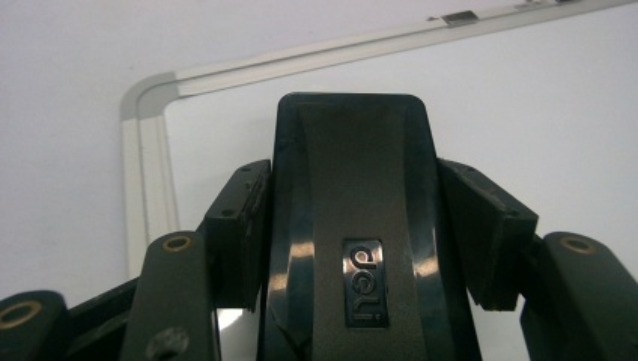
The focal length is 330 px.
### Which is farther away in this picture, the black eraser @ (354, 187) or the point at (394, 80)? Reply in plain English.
In terms of distance to the camera, between the black eraser @ (354, 187) and the point at (394, 80) the larger belongs to the point at (394, 80).

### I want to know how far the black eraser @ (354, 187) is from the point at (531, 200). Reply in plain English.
Between the black eraser @ (354, 187) and the point at (531, 200), the distance is 86 millimetres.

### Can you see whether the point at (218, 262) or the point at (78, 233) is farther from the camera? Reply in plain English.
Of the two, the point at (218, 262) and the point at (78, 233), the farther is the point at (78, 233).

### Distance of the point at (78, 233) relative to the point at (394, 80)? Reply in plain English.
The point at (394, 80) and the point at (78, 233) are 148 millimetres apart.

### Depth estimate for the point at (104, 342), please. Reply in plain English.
The range from the camera to the point at (104, 342) is 59 millimetres.

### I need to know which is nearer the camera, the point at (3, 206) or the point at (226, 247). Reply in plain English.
In the comparison between the point at (3, 206) and the point at (226, 247), the closer to the camera is the point at (226, 247).

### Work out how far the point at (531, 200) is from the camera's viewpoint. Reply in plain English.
The point at (531, 200) lies at roughly 129 millimetres from the camera.

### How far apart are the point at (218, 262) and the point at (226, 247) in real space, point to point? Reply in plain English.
The direct distance between the point at (218, 262) and the point at (226, 247) works out to 4 millimetres.

